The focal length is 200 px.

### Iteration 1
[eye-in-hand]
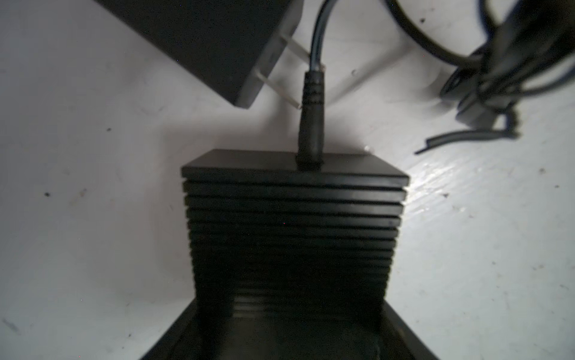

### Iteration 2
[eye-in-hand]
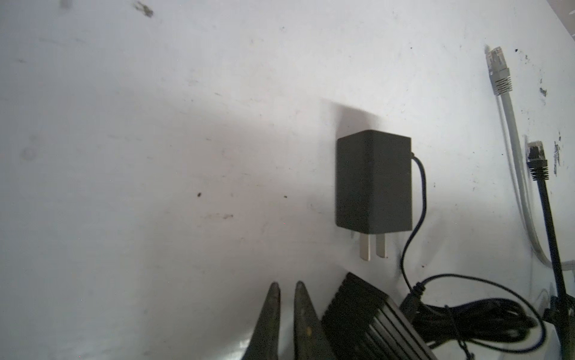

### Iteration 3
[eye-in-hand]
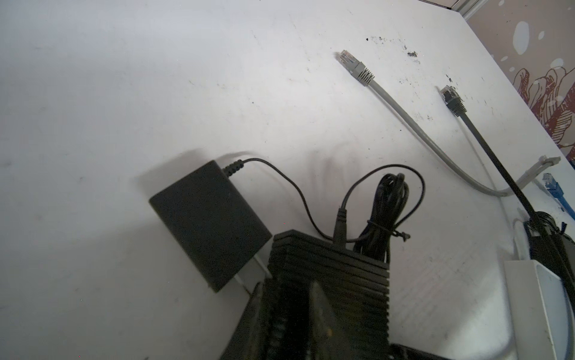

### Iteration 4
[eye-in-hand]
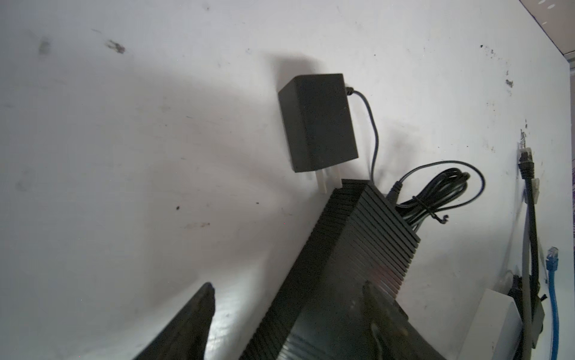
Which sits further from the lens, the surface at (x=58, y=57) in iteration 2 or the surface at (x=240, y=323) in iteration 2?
the surface at (x=240, y=323) in iteration 2
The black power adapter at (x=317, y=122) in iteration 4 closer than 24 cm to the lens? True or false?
true
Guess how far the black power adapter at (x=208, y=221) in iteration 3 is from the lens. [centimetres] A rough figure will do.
9 cm
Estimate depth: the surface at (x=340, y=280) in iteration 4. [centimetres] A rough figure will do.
11 cm
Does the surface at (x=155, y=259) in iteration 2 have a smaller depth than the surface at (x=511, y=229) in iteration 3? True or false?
true
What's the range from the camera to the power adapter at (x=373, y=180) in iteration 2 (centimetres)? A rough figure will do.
10 cm
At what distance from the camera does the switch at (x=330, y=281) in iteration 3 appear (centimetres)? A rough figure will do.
9 cm
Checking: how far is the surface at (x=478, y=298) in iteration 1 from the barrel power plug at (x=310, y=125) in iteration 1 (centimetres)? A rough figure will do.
11 cm
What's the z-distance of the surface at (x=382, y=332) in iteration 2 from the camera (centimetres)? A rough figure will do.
10 cm
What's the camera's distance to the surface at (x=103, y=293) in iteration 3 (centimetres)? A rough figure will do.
8 cm
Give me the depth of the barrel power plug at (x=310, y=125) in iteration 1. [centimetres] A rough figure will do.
6 cm
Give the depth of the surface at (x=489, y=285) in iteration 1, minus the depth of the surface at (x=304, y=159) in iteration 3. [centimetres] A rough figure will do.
-6 cm
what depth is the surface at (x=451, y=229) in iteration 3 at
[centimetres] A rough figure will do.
19 cm
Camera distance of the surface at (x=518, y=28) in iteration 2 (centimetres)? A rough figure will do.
25 cm
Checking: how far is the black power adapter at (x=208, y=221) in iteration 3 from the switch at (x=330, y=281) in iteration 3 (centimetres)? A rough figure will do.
6 cm
